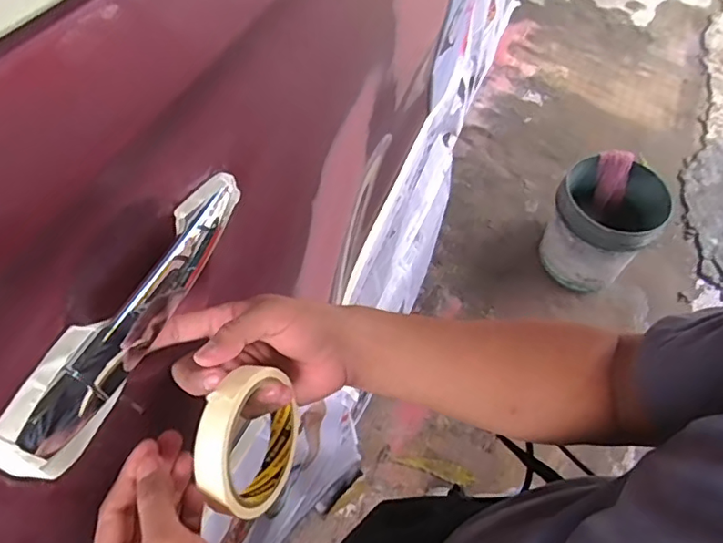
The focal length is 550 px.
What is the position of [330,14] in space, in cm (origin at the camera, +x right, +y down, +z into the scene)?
(-3.3, -28.1, 60.1)

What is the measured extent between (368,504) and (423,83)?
1043 millimetres

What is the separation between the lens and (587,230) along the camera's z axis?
1626mm

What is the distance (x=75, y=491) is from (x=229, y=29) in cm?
36.0

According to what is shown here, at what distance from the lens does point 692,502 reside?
257 millimetres

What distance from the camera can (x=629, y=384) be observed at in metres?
0.407

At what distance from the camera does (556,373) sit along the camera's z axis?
418 millimetres

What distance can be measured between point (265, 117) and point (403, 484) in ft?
3.967

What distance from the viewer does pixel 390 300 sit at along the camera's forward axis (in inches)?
52.77

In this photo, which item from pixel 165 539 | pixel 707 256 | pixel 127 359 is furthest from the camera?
pixel 707 256

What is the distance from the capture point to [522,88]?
2.546 metres

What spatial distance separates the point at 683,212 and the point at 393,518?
84.06 inches

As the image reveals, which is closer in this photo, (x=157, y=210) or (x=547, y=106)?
(x=157, y=210)

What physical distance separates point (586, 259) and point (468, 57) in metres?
0.723

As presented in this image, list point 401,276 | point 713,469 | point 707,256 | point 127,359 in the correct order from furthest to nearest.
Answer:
point 707,256
point 401,276
point 127,359
point 713,469

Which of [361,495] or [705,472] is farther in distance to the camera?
[361,495]

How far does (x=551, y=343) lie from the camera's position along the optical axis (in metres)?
0.427

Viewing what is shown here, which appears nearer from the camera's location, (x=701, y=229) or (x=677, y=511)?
(x=677, y=511)

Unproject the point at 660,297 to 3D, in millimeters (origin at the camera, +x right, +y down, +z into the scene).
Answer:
(1025, 89, 1887)

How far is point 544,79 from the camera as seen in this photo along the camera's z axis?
2624 mm

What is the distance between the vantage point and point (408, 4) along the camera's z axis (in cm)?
98.7

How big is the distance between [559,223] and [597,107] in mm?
1099

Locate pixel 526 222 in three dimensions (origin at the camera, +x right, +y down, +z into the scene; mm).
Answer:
(621, -183, 2068)
